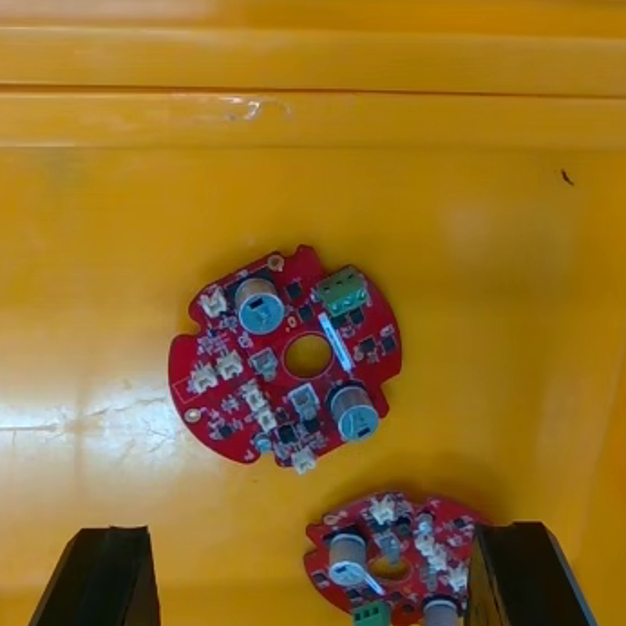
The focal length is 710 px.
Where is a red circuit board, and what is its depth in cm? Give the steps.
Pixel: (234, 393)
Opposite edges: (188, 427), (378, 292)
Size in the image = √((378 - 188)² + (427 - 292)²) = 233 px
Physical size ≈ 9.1 cm
Distance from the camera = focal length · physical size / size in the image = 710 · 9.1 / 233 = 27.7 cm
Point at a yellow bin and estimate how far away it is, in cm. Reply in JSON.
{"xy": [547, 98], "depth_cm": 18.9}
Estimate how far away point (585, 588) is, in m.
0.339
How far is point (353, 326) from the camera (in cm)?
27.6
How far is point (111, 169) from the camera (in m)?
0.252
